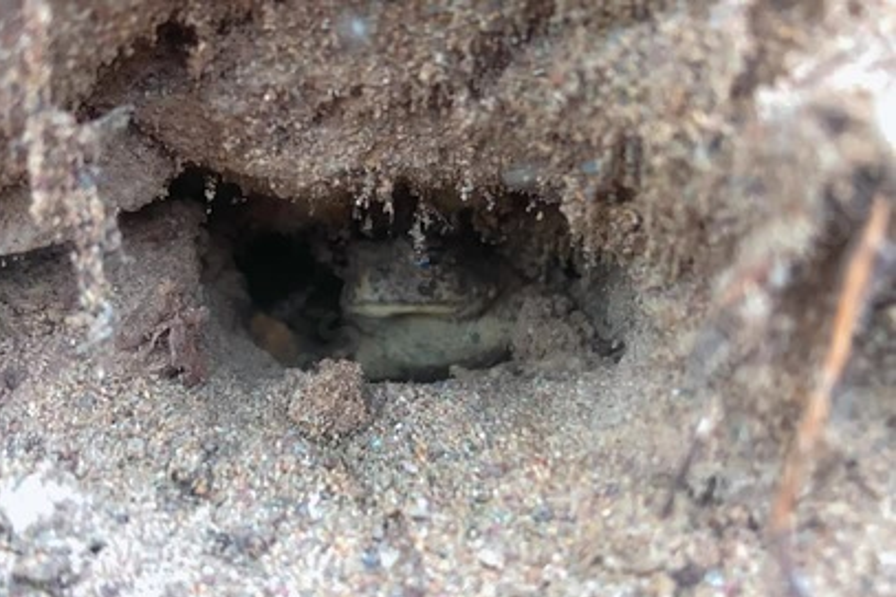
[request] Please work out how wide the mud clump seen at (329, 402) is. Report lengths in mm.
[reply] roughly 15 mm
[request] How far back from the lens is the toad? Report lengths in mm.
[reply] roughly 327 mm
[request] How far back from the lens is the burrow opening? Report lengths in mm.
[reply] roughly 325 mm
